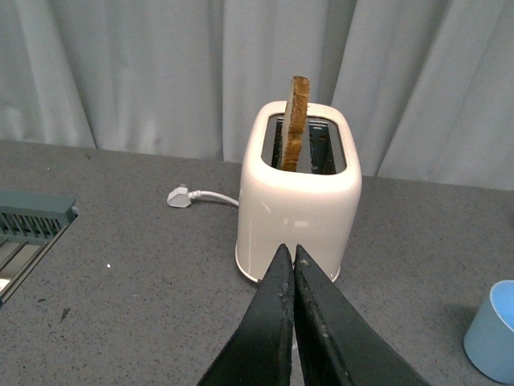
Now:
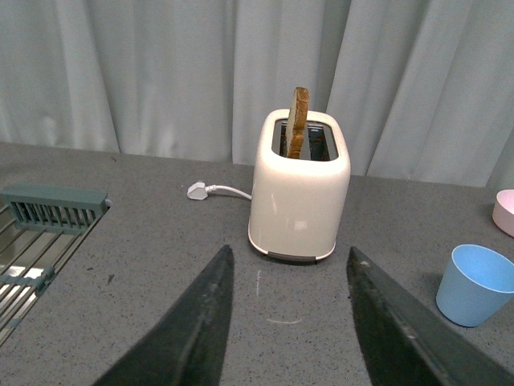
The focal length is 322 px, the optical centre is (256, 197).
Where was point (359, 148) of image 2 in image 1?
[369, 145]
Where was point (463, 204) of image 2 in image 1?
[490, 212]
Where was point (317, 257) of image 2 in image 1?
hidden
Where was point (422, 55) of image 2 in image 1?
[451, 35]
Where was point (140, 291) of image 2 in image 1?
[100, 331]
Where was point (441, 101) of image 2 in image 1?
[469, 91]
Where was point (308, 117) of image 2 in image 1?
[310, 113]
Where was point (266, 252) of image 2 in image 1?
[255, 279]
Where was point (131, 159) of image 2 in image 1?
[108, 156]
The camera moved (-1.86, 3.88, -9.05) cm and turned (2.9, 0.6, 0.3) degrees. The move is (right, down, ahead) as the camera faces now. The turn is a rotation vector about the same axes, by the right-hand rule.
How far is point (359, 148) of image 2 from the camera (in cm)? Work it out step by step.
In image 1: (369, 145)
Lens distortion: small
Corrected for the turn = (369, 145) rotated by (-2.9, -0.6, -0.3) degrees = (364, 161)
Parallax in y = 161 − 148 = 13 px
Pixels from centre = 161 − 197 = -36 px
Depth = (focal length × move down − pixels from centre × move ahead) / parallax = (322 × 3.88 − (-36) × (-9.05)) / 13 = (1249.36 − 325.8) / 13 = 923.56 / 13 = 71.0 cm
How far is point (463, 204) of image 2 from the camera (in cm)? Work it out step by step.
In image 1: (490, 212)
Lens distortion: small
Corrected for the turn = (490, 212) rotated by (-2.9, -0.6, -0.3) degrees = (486, 227)
Parallax in x = 486 − 463 = 23 px
Pixels from centre = 486 − 256 = 230 px
Depth = (focal length × move right − pixels from centre × move ahead) / parallax = (322 × (-1.86) − 230 × (-9.05)) / 23 = (-598.92 − (-2081.5)) / 23 = 1482.58 / 23 = 64.5 cm
